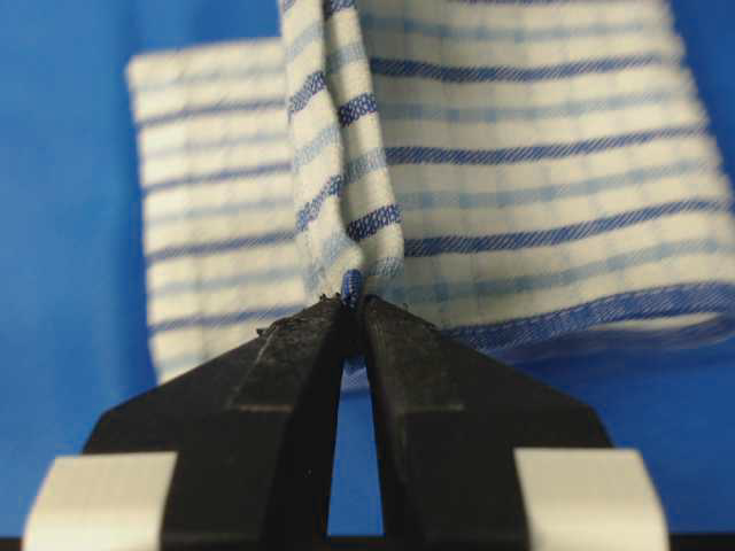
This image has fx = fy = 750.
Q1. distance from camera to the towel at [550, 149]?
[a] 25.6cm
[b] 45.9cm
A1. a

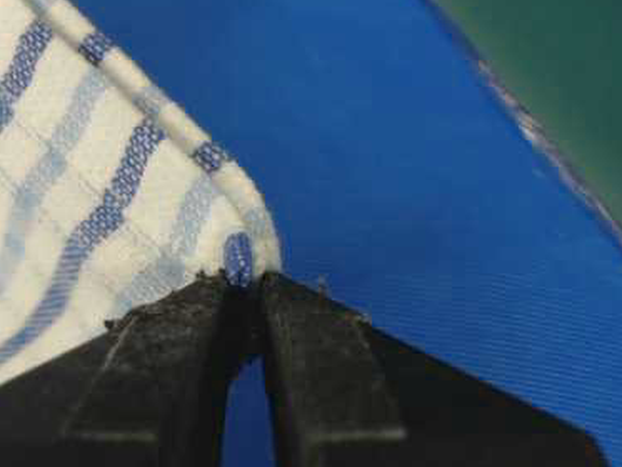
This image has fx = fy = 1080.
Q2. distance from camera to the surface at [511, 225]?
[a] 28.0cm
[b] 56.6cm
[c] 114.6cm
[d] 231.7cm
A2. a

